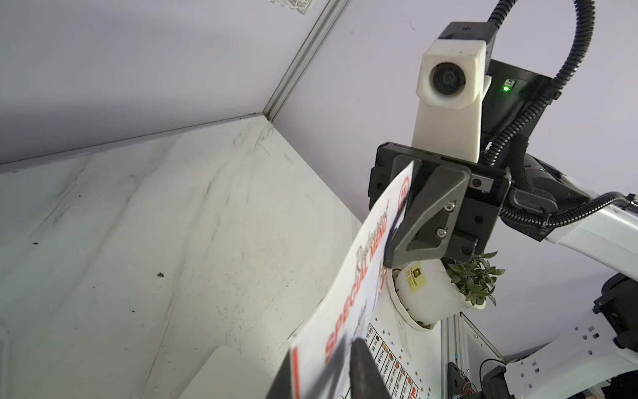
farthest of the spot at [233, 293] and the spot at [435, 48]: the spot at [233, 293]
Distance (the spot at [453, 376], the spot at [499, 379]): 0.133 meters
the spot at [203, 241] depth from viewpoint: 0.406 meters
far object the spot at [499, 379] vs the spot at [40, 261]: the spot at [499, 379]
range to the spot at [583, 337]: 0.351 meters
